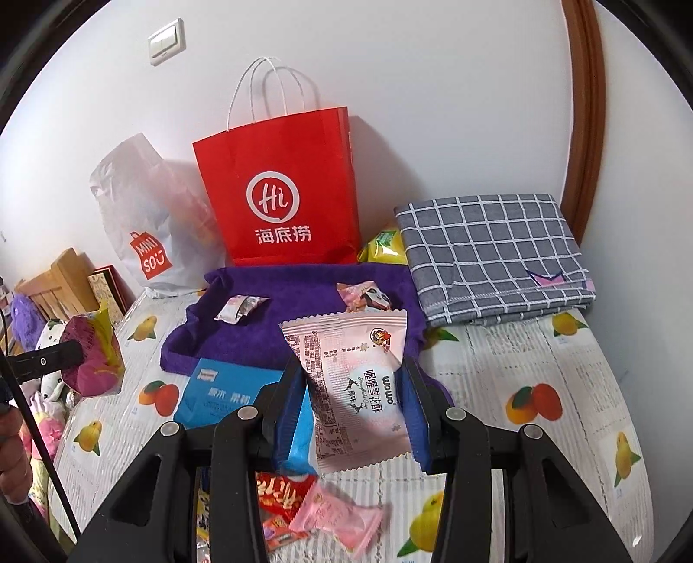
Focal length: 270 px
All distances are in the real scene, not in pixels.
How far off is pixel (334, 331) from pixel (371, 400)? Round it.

Just about 3 cm.

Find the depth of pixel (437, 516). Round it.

Maybe 17 cm.

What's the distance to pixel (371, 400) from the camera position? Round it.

Estimated at 10 cm.

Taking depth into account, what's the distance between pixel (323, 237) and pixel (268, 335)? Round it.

Straight line: 17 cm.

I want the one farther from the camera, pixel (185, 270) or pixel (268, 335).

pixel (185, 270)

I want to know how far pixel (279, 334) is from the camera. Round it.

The depth is 36 cm.

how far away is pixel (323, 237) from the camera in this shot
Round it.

Around 40 cm.

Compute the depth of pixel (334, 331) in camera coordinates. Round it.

It's about 11 cm away.

